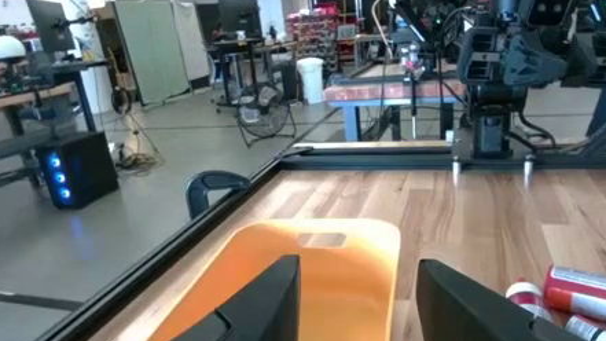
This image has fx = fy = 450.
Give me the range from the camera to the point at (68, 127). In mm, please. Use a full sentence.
The estimated depth of the point at (68, 127) from the camera is 3601 mm.
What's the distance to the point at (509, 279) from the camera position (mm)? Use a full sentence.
In this image, the depth of the point at (509, 279) is roughly 411 mm.
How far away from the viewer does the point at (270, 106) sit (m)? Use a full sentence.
The distance between the lens and the point at (270, 106) is 4.735 m.
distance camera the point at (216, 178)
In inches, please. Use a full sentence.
In camera coordinates, the point at (216, 178) has a depth of 27.9 in.
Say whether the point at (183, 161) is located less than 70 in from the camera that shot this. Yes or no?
No
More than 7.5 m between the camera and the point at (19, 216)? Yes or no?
No
